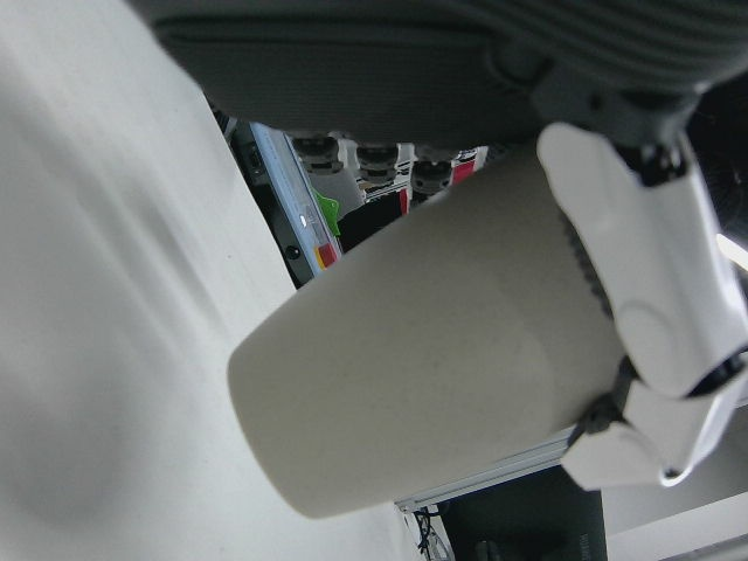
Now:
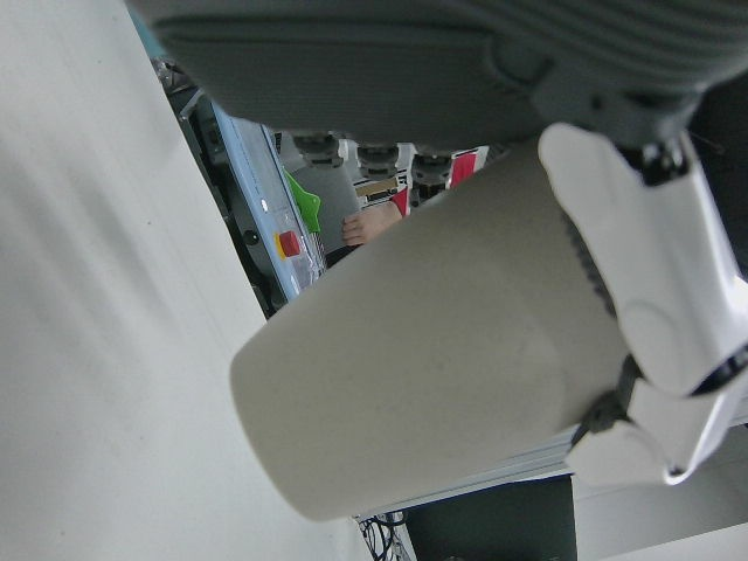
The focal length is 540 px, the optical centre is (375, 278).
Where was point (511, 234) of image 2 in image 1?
moved
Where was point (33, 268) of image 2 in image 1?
[165, 312]
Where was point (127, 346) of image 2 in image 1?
hidden
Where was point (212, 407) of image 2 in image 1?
hidden
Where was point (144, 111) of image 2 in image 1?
[209, 148]
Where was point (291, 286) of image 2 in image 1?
hidden
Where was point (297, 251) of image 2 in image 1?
[334, 261]
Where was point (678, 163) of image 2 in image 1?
on the gripper
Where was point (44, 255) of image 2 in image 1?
[170, 299]
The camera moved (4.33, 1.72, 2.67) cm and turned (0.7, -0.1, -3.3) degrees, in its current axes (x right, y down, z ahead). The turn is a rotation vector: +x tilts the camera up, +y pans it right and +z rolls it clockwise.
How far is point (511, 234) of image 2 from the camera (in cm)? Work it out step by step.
Same point in image 1: it moved, so can't triangulate
Depth ≈ 11.3 cm
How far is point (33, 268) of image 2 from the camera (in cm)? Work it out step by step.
Same point in image 1: (165, 312)
Lens distortion: small
Without the rotation = (165, 312) rotated by (-0.7, 0.1, 3.3) degrees = (164, 306)
Disparity in x = 164 - 33 = 131 px
Pixels from centre = 164 - 375 = -211 px
Depth = (focal length × move right - pixels from centre × move ahead) / disparity = (540 × 4.33 - (-211) × 2.67) / 131 = (2338.2 - (-563.37)) / 131 = 2901.57 / 131 = 22.1 cm
